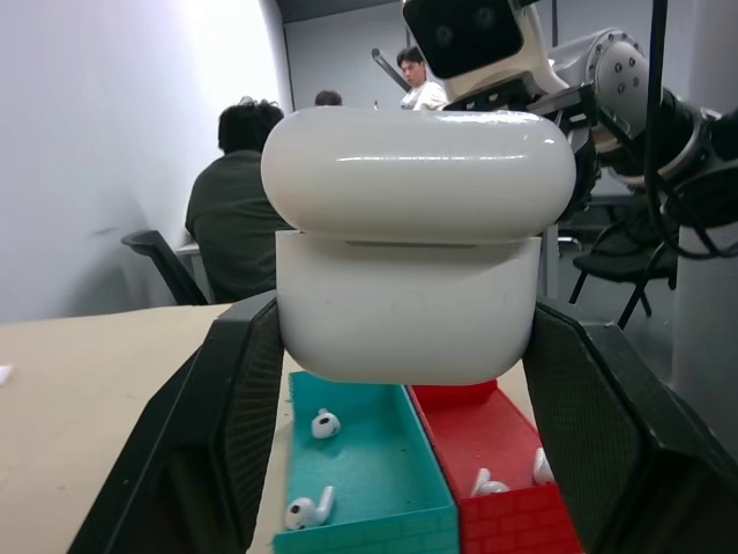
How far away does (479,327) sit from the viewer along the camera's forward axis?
0.280 ft

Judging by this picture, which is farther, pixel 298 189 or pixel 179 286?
pixel 179 286

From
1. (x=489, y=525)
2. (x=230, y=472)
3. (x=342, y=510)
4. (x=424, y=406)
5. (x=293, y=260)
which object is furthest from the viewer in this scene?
(x=424, y=406)

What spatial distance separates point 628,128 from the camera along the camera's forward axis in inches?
10.29

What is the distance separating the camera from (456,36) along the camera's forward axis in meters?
0.191

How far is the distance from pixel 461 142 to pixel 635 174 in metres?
0.285

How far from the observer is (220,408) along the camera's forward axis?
63mm

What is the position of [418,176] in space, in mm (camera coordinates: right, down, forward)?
(8, -17, 75)

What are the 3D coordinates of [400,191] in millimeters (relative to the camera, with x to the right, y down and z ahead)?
(5, -14, 75)

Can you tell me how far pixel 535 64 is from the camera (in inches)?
7.84

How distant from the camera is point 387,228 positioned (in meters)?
0.079

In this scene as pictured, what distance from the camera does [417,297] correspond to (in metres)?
0.086

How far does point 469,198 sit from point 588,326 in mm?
30

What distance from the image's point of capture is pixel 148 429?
6.2 cm

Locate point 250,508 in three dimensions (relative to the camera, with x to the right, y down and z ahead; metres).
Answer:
(-0.019, 0.036, 0.070)

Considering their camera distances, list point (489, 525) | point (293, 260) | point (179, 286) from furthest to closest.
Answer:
point (179, 286)
point (489, 525)
point (293, 260)

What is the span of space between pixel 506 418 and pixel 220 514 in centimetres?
30.2

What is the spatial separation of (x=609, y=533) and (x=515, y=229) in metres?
0.048

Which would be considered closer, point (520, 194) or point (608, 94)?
point (520, 194)

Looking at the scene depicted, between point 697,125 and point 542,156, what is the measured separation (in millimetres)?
282

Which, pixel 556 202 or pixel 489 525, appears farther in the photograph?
pixel 489 525

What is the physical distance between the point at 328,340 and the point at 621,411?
5.0 centimetres

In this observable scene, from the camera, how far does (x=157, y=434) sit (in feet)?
0.202
